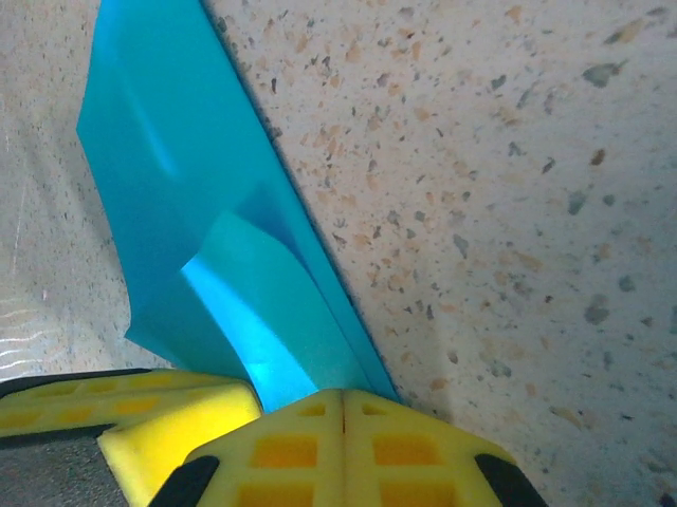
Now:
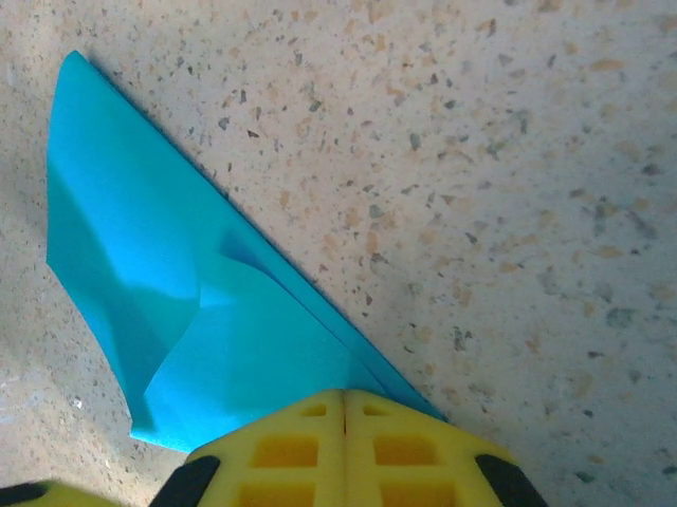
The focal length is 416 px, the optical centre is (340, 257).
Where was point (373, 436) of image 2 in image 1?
on the gripper
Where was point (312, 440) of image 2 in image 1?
on the gripper
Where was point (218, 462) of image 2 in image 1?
on the gripper
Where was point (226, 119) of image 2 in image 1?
[614, 68]
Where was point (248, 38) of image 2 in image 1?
out of view
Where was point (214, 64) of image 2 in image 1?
out of view
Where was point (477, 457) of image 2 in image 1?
on the gripper
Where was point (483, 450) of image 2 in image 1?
on the gripper
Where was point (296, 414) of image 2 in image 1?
on the gripper
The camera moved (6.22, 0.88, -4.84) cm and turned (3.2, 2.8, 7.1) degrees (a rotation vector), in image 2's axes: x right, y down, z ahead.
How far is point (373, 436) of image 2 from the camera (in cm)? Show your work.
Same point in image 1: it moves with the camera, so can't triangulate
Estimated depth ≈ 7.1 cm
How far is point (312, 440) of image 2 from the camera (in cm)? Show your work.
Same point in image 1: it moves with the camera, so can't triangulate
Estimated depth ≈ 7.1 cm
